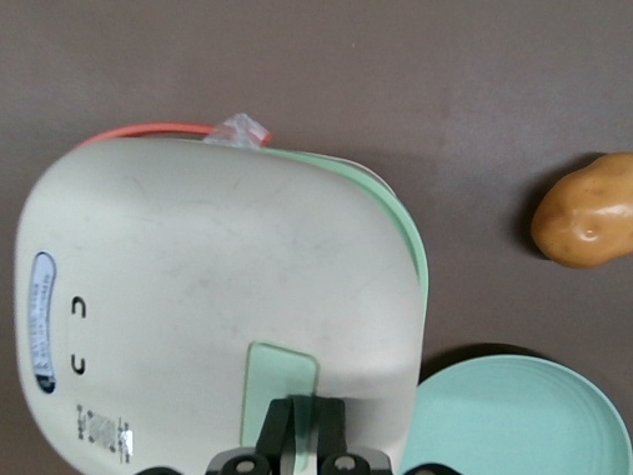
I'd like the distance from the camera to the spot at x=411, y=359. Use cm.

15.1 cm

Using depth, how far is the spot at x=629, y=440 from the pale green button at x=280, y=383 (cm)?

34.0 cm

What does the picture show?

A robot gripper is over a cream, rounded appliance with pale green parts, next to a light teal plate and a brown potato-like object on a grey-brown surface.

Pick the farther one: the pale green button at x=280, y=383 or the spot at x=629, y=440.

The spot at x=629, y=440

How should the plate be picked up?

Grip it gently by the rim and keep it level.

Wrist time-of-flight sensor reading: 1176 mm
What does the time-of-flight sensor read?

1176 mm

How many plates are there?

One plate.

